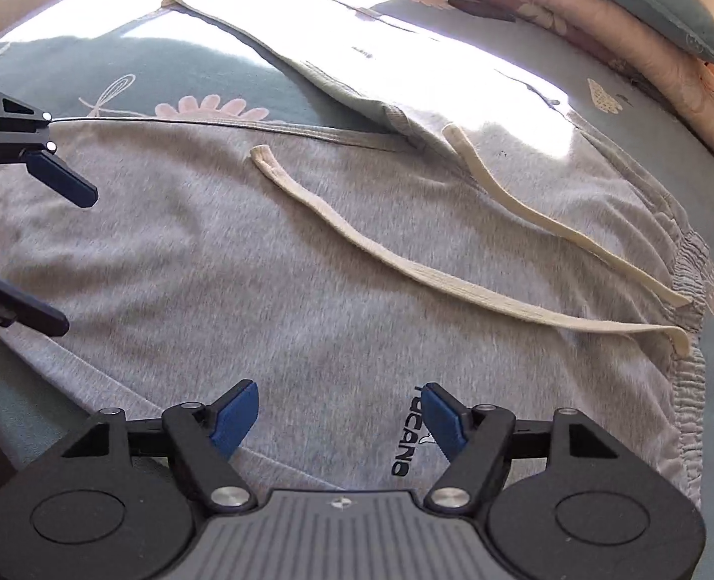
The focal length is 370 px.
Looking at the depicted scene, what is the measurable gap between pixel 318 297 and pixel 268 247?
43mm

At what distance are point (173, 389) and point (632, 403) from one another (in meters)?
0.26

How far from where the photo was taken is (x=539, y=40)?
0.54 meters

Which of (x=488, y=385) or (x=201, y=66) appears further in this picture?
(x=201, y=66)

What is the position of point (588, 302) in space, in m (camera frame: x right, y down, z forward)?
(0.154, 0.007, 0.213)

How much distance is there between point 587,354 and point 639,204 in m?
0.19

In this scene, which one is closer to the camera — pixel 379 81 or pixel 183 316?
pixel 183 316

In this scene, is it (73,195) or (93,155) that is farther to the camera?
(93,155)

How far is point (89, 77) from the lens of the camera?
0.30m

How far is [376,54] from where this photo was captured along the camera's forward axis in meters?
0.36

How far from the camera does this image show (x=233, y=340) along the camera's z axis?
18.2 cm

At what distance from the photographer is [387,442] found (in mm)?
167

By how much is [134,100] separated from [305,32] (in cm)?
22.1

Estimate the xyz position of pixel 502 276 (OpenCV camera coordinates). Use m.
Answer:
(0.090, -0.009, 0.219)

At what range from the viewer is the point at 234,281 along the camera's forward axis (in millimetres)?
198

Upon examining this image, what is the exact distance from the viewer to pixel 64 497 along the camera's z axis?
43 millimetres

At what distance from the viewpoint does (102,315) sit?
17.7cm
